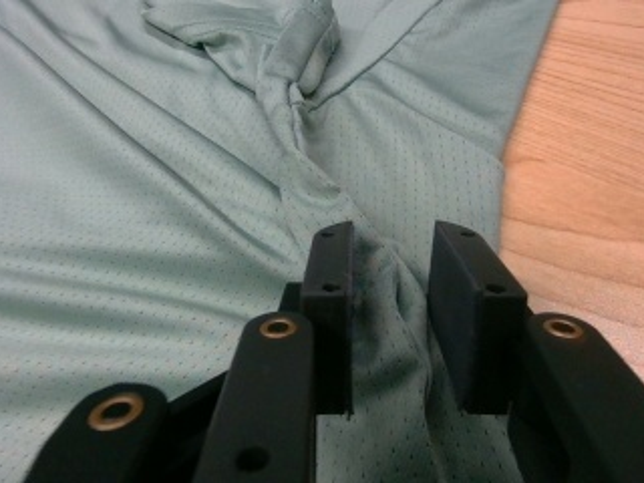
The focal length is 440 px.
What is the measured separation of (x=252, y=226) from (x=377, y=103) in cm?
6.6

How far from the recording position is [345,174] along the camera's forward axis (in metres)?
0.13

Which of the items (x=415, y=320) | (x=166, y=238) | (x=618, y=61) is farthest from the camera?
(x=618, y=61)

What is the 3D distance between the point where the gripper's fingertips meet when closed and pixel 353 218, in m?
0.01

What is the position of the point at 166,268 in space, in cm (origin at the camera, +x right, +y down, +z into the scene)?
(-3.9, 0.7, 11.4)

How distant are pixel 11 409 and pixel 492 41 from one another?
188 mm

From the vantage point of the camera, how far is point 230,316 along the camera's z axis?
102 mm

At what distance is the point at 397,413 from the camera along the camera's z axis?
0.278 feet

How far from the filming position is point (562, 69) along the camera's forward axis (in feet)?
0.50

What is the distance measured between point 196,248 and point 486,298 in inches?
2.99

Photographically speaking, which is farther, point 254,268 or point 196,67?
point 196,67

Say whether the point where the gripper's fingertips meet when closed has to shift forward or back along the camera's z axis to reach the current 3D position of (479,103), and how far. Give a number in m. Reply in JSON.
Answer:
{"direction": "forward", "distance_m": 0.036}

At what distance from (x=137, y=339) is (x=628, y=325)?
116 millimetres

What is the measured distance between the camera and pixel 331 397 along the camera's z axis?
7.6 cm

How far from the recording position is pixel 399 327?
0.302 ft

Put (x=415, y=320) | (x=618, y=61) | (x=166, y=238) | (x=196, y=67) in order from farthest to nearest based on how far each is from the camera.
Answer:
(x=196, y=67)
(x=618, y=61)
(x=166, y=238)
(x=415, y=320)

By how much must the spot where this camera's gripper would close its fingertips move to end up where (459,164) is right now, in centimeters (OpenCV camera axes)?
(2.3, -2.8, 1.1)

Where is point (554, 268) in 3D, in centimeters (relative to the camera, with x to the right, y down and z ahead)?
(6.2, 0.7, 11.2)

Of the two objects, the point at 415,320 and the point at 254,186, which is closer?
the point at 415,320

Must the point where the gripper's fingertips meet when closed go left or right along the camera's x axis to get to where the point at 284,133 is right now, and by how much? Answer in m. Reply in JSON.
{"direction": "left", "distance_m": 0.027}

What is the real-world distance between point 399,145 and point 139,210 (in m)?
0.08

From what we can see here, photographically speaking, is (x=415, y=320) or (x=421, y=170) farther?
(x=421, y=170)

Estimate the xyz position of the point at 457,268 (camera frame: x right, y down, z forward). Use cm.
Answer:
(2.5, 0.5, 7.9)

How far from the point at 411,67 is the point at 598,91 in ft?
0.22

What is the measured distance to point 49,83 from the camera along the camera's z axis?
18.4 cm

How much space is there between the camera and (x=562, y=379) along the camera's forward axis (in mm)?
55

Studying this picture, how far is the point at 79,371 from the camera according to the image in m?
0.10
